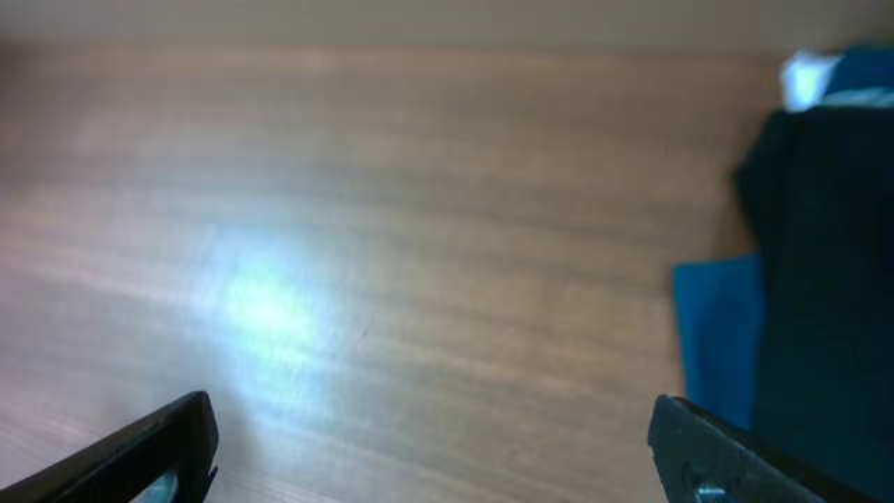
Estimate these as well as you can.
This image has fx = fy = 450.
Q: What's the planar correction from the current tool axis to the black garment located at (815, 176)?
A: It's 309 mm to the right and 29 mm down in the gripper's frame.
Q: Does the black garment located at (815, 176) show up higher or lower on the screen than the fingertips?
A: The black garment located at (815, 176) is higher in the shot.
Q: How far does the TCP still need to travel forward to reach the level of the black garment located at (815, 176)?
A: It's 297 mm.
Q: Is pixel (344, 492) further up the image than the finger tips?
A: No.
